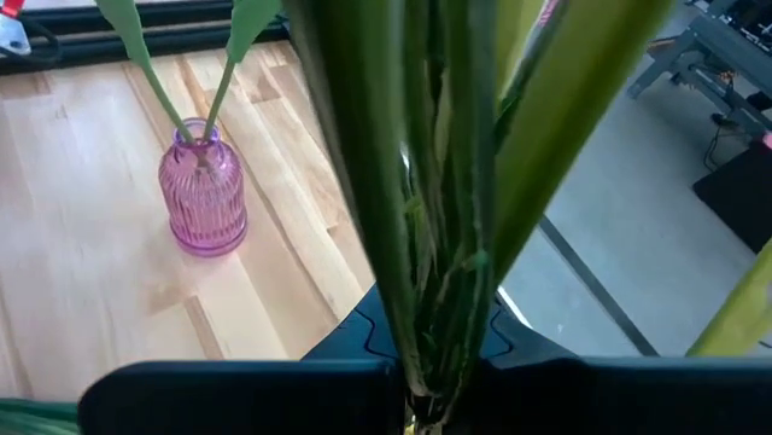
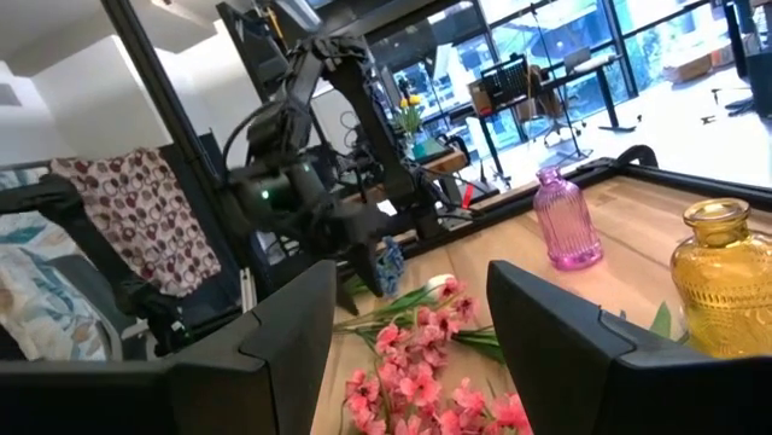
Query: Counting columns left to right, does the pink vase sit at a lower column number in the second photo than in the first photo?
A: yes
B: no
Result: B
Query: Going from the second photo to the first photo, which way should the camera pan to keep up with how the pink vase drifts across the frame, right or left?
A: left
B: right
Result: A
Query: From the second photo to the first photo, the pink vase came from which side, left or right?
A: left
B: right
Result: B
